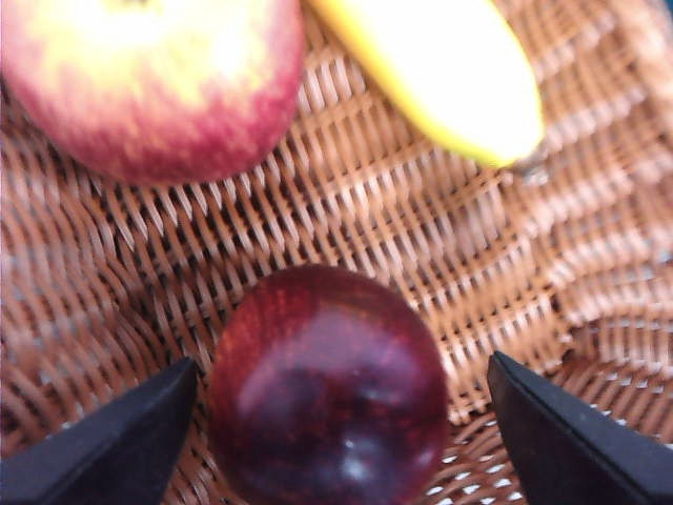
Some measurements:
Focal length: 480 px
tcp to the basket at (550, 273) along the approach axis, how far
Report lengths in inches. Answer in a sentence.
The forward distance from the fingertips along the gripper's axis to the basket at (550, 273) is 2.0 in.
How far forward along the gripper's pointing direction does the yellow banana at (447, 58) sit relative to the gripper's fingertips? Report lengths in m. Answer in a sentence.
The yellow banana at (447, 58) lies ahead of the gripper tips, along the gripper axis, by 0.036 m.
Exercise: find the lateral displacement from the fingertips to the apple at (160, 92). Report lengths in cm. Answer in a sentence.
The TCP must translate sideways to align with the apple at (160, 92), by 3.9 cm to the left.
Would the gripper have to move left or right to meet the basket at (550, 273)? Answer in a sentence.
To line up with the basket at (550, 273), the gripper must shift right.
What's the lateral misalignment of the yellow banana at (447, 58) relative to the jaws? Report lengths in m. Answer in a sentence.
Measured sideways from the fingers, the position of the yellow banana at (447, 58) is 0.027 m to the right.
